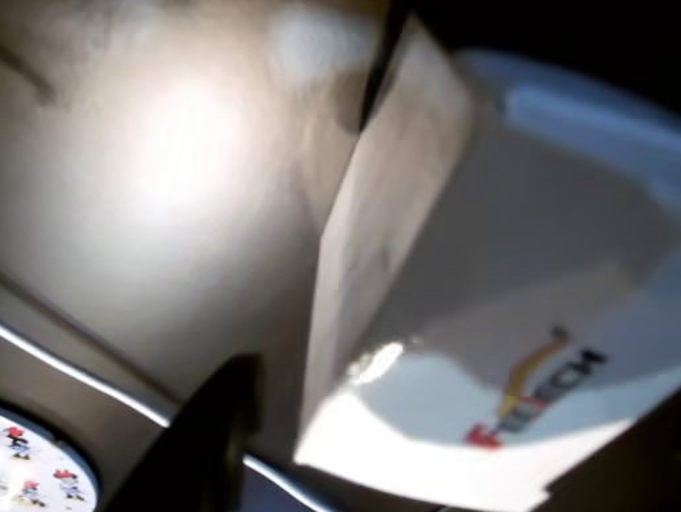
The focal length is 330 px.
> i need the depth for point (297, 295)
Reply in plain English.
Maybe 13.0 cm.
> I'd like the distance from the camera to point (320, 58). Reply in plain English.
Around 9.8 cm.
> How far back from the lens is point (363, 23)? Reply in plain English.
9.6 cm, roughly.
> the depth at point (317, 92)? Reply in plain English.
It's roughly 10.1 cm from the lens.
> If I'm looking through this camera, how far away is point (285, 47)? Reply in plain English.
Somewhere near 9.5 cm.
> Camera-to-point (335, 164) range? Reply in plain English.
Approximately 11.1 cm.
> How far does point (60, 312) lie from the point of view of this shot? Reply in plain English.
Its depth is about 11.5 cm.
